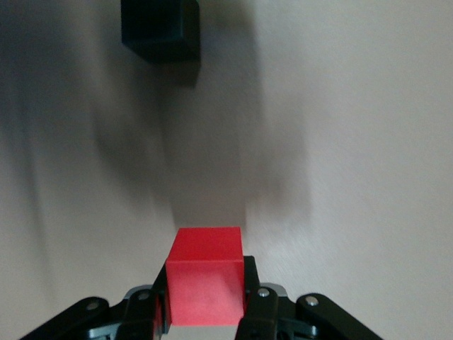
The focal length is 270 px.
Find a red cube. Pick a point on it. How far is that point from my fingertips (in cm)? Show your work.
Where the fingertips would meet: at (210, 270), depth ≈ 16.4 cm
Red cube: at (206, 274), depth ≈ 12.2 cm
Forward = object depth - fingertip depth = 12.2 - 16.4 = -4.2 cm
Right of the fingertips ≈ 0.1 cm
Down from the fingertips ≈ -1.4 cm
Total distance = √(forward² + right² + down²) = √((-4.2)² + 0.1² + (-1.4)²) = 4.4 cm
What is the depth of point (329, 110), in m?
0.172
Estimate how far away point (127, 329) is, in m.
0.088
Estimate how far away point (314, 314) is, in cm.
10.0
